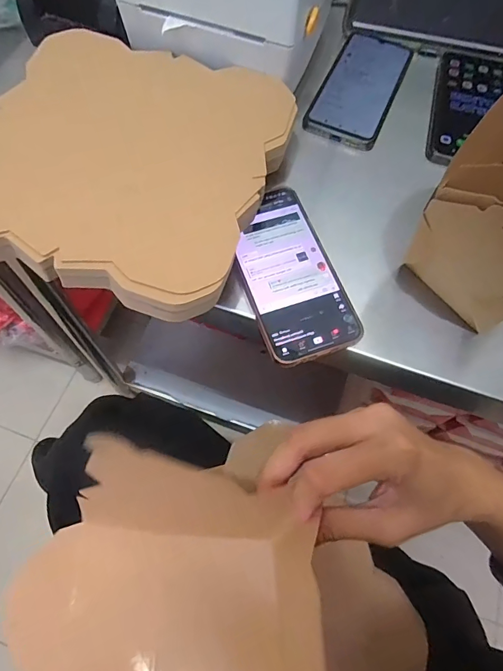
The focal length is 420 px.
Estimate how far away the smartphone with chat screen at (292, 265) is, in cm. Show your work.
Edges: (263, 196), (341, 349)
Real span across the line of sight: about 14.6 cm
Apparent span = sqrt((341 - 263)^2 + (349 - 196)^2) = 172 px
Depth = focal length * real span / apparent span = 420 * 14.6 / 172 = 35.7 cm
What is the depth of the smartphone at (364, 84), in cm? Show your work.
Edges: (380, 37), (334, 141)
Real span across the line of sight: about 12.8 cm
Apparent span = sqrt((380 - 334)^2 + (141 - 37)^2) = 114 px
Depth = focal length * real span / apparent span = 420 * 12.8 / 114 = 47.2 cm
